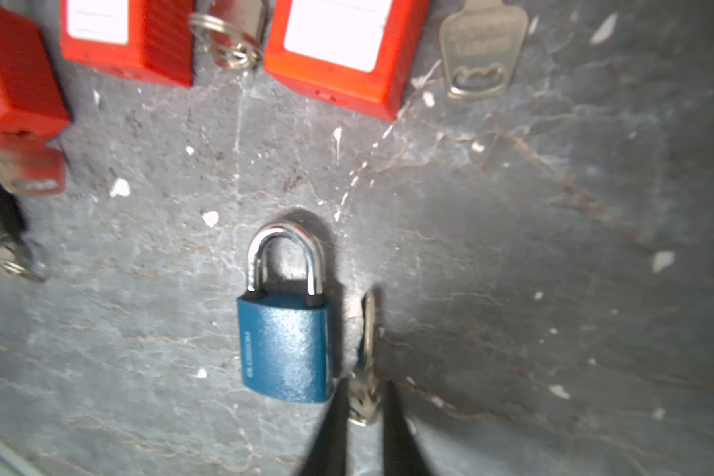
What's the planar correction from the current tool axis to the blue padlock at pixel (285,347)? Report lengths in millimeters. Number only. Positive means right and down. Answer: -28, -10
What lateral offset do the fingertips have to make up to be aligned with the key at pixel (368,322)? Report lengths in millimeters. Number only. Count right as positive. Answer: +2
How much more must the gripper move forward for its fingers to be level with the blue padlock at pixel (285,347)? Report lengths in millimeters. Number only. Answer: 9
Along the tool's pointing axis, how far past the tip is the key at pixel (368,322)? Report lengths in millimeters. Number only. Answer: 13
